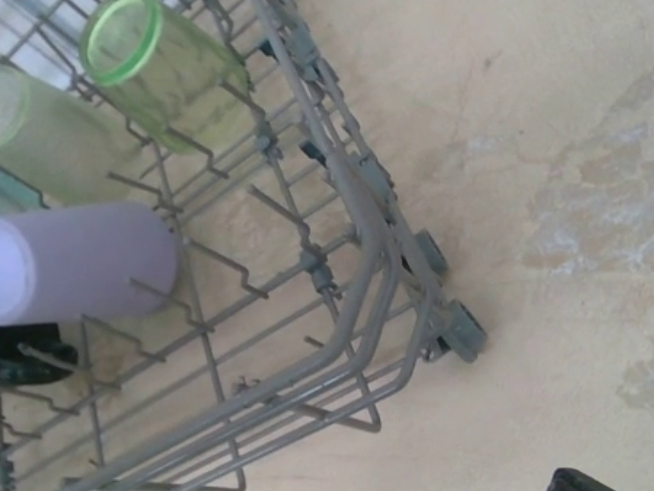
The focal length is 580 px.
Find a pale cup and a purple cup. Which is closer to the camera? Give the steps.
Pale cup: at (37, 117), depth ≈ 37.3 cm
Purple cup: at (66, 261), depth ≈ 32.9 cm
Depths: 32.9 < 37.3
Answer: purple cup
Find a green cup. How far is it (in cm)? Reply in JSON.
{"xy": [153, 57], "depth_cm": 34.5}
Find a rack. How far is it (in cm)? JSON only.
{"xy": [364, 246], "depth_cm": 18.2}
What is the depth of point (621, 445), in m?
0.256
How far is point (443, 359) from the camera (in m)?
0.313
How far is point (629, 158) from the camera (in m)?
0.290
